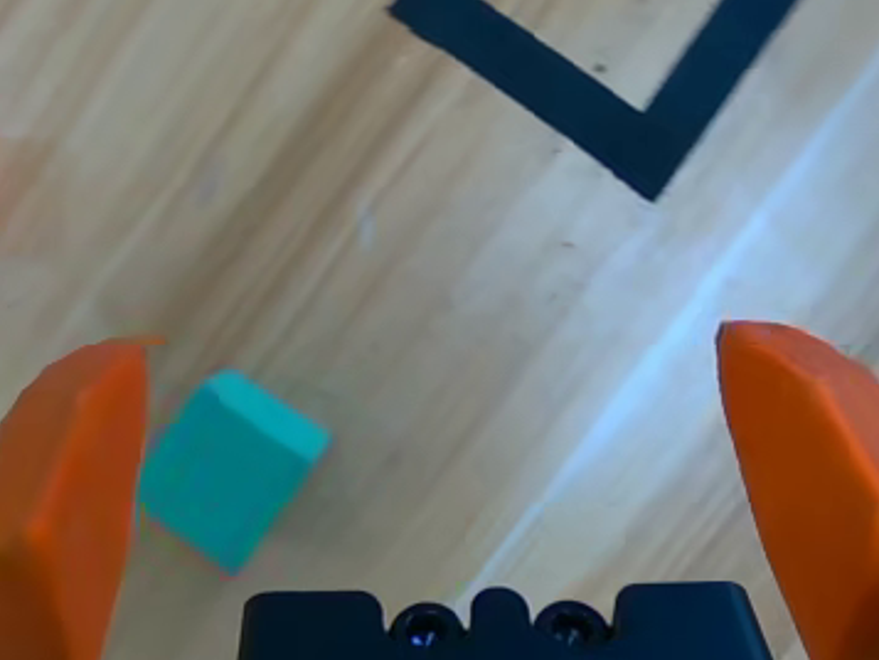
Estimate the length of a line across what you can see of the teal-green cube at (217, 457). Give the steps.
True size ≈ 4.0 cm
Edge pixels: (171, 425), (285, 506)
Size in the image = √((285 − 171)² + (506 − 425)²) = 140 px
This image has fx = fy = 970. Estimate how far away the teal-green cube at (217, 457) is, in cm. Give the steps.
Depth = focal length × true size ÷ size in the image = 970 × 4.0 ÷ 140 = 27.7 cm
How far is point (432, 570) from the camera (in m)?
0.313
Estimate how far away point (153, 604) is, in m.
0.322
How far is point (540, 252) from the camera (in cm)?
30.5
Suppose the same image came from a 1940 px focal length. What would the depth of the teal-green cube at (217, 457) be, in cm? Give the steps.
Depth = focal length × true size ÷ size in the image = 1940 × 4.0 ÷ 140 = 55.4 cm
